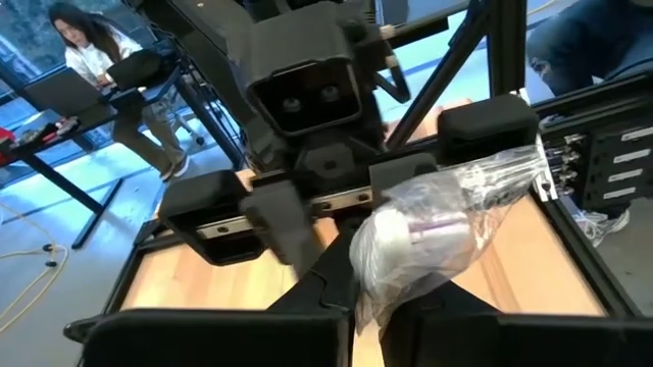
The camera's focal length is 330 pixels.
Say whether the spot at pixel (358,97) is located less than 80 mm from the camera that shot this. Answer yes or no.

No.

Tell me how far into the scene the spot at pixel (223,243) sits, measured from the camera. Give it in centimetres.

18.5 cm.

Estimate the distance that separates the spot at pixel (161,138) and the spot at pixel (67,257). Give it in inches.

44.1 in.

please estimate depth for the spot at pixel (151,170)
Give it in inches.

116.3 in.

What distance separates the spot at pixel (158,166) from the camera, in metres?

2.721 m.

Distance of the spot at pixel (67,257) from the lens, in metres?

2.442 m.

